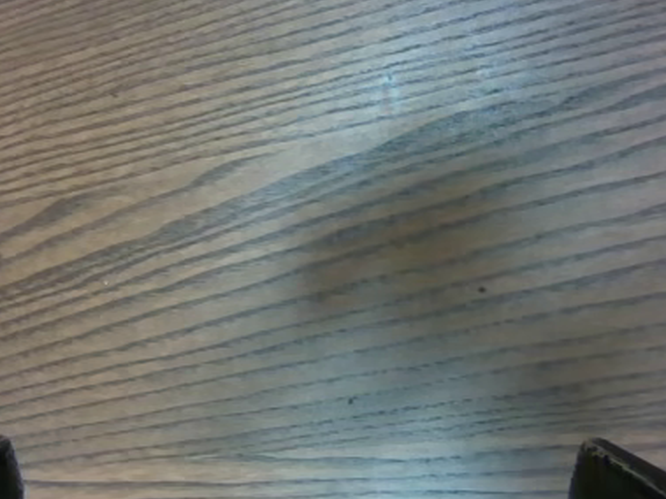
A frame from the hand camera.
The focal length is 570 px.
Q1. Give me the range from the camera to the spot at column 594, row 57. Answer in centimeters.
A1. 19.1 centimeters from the camera.

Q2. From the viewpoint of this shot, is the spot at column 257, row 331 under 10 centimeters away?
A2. no

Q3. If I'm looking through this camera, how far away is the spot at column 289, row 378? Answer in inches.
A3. It's about 8.9 inches away.

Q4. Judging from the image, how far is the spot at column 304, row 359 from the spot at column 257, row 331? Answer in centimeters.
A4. roughly 2.2 centimeters

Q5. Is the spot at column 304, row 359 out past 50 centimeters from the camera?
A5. no

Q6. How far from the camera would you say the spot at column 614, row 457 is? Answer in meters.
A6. About 0.086 meters from the camera.

